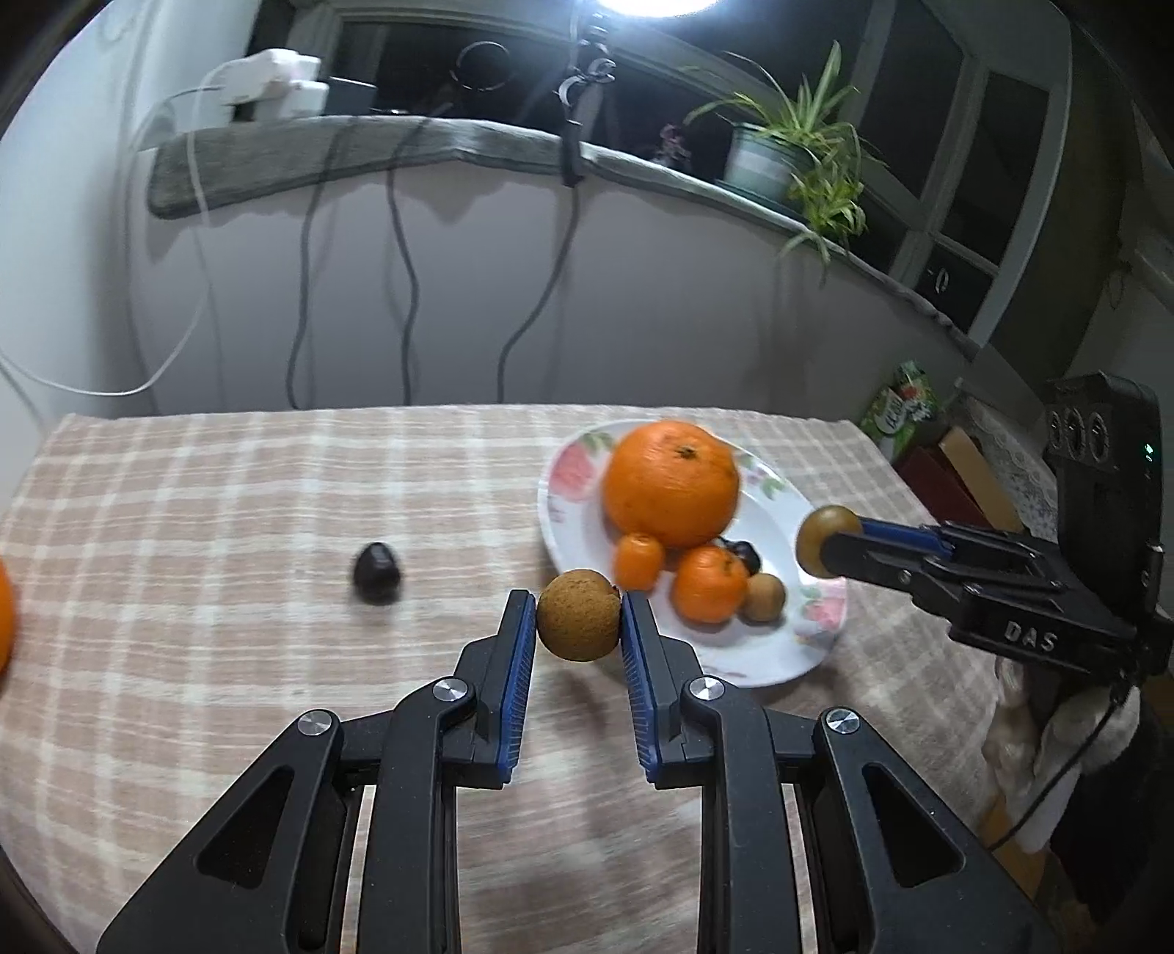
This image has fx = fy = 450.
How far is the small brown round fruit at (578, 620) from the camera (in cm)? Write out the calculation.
Actual size ≈ 2.7 cm
Edge pixels: (578, 569), (578, 662)
Size in the image = 662 - 569 = 93 px
Depth = focal length × actual size / size in the image = 450 × 2.7 / 93 = 13.1 cm
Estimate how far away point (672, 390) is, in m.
0.60
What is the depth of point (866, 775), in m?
0.05
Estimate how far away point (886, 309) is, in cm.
60.2
